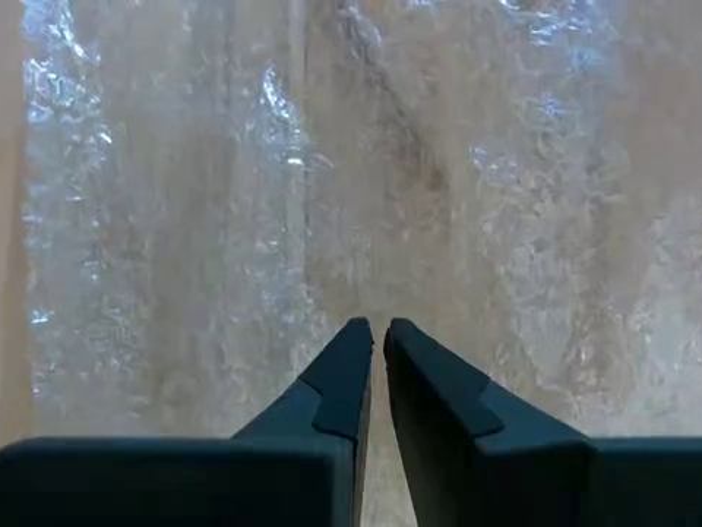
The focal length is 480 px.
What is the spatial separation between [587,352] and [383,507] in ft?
0.251

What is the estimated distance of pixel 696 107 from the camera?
0.157 m

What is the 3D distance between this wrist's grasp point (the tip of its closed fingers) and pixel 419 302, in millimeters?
38

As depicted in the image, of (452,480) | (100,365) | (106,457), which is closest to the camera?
(106,457)

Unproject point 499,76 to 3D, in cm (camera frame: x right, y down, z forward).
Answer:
(4.9, -6.1, 15.5)

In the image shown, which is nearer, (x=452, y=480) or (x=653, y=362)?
(x=452, y=480)

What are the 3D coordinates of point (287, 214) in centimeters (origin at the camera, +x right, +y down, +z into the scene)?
(-2.0, -1.5, 14.7)

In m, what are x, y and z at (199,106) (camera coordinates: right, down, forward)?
(-0.048, -0.050, 0.150)

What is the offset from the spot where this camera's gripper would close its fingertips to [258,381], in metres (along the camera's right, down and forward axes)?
(-0.037, 0.016, 0.030)

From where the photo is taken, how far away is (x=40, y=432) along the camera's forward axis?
0.443 ft

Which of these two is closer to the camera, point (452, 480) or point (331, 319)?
point (452, 480)

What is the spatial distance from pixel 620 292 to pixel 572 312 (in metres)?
0.017

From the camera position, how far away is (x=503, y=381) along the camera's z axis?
5.60 inches

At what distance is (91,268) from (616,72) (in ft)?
0.590

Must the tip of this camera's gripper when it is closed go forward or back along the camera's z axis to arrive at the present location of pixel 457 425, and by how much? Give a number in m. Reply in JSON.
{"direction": "back", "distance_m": 0.047}

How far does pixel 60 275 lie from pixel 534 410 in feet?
0.450

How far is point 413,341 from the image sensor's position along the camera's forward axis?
0.091 meters

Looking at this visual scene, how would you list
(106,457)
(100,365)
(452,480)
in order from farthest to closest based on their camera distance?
(100,365) → (452,480) → (106,457)

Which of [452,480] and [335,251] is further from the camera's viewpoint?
[335,251]

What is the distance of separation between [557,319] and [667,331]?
0.114 feet

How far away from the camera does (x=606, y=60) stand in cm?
15.8

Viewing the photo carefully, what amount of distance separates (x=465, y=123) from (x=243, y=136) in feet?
0.234

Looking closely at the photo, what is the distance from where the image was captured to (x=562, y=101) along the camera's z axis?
6.10 inches

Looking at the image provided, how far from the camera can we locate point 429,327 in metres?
0.143

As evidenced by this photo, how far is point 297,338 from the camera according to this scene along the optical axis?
14.2cm

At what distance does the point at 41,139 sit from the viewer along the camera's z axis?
147 millimetres

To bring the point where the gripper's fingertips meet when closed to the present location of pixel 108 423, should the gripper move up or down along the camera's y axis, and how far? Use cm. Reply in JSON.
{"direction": "down", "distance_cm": 2.8}
